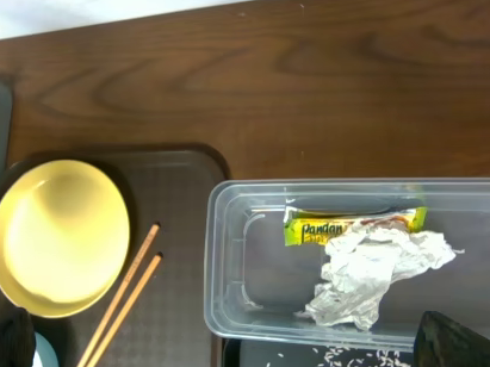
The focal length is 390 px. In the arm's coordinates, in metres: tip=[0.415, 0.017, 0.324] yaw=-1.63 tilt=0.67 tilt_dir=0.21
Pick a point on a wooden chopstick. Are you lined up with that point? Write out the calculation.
Wooden chopstick: at (155, 226)
Where the gripper would land if it went straight down: (285, 300)
Gap right in the image ≈ -0.147 m
Gap up in the image ≈ 0.081 m
Image right, in the arm's axes = (cos(yaw), sin(yaw)) = (cos(-1.63), sin(-1.63)) = (-0.059, -0.998)
Image up, in the arm's axes = (-sin(yaw), cos(yaw)) = (0.998, -0.059)
Move = gap right · image right + gap up · image up = -0.147 · (-0.059, -0.998) + 0.081 · (0.998, -0.059) = (0.090, 0.142) m
Goal = tip + move = (0.415, 0.017) + (0.090, 0.142) = (0.505, 0.159) m
Distance to move = √(0.090² + 0.142²) = 0.168 m
Lined up (within 0.02 m)? 0.168 ≥ 0.02, so no
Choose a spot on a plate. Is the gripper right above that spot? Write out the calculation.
Plate: at (60, 231)
Where the gripper would land if it went straight down: (285, 300)
Gap right in the image ≈ -0.273 m
Gap up in the image ≈ 0.078 m
Image right, in the arm's axes = (cos(yaw), sin(yaw)) = (cos(-1.63), sin(-1.63)) = (-0.059, -0.998)
Image up, in the arm's axes = (-sin(yaw), cos(yaw)) = (0.998, -0.059)
Move = gap right · image right + gap up · image up = -0.273 · (-0.059, -0.998) + 0.078 · (0.998, -0.059) = (0.094, 0.268) m
Goal = tip + move = (0.415, 0.017) + (0.094, 0.268) = (0.509, 0.285) m
Distance to move = √(0.094² + 0.268²) = 0.284 m
Lined up (within 0.02 m)? 0.284 ≥ 0.02, so no
